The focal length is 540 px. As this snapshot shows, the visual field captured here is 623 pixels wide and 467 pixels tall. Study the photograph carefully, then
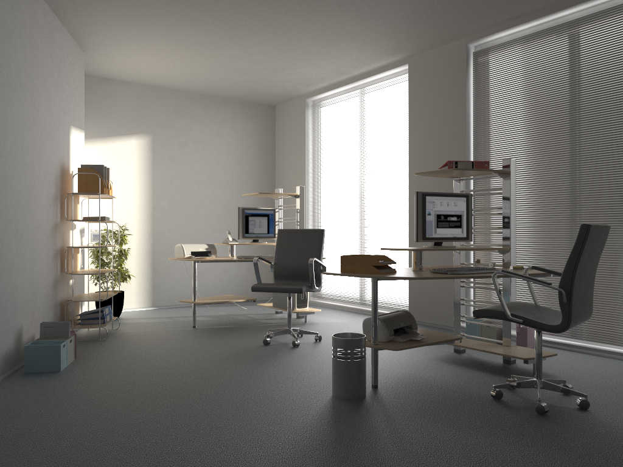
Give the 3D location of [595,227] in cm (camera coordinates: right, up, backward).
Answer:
(154, 3, -292)

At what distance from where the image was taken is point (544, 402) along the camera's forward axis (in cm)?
318

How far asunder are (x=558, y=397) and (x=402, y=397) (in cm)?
94

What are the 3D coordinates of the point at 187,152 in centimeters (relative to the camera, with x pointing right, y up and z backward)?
(-173, 113, -751)

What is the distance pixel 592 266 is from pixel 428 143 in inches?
119

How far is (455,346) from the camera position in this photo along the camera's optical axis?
14.8ft

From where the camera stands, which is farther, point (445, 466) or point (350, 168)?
point (350, 168)

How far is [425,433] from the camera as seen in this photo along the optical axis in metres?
2.68

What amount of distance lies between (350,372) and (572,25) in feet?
11.8

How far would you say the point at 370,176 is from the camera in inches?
271

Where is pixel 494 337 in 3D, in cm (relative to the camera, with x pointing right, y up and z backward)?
(163, -92, -479)

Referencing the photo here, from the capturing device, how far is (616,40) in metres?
4.37

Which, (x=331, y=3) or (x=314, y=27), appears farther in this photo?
(x=314, y=27)

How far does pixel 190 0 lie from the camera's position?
15.1 feet

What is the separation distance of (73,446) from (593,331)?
4.00 metres

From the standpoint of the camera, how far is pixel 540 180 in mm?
4895

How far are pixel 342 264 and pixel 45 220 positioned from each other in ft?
8.87

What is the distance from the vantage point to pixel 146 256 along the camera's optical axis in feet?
23.5

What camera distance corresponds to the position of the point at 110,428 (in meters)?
2.75

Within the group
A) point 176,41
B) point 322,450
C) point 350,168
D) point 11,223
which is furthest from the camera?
point 350,168

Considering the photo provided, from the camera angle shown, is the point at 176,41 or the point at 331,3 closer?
the point at 331,3

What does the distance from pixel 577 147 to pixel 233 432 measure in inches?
146

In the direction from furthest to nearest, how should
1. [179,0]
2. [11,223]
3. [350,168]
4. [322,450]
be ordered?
[350,168]
[179,0]
[11,223]
[322,450]
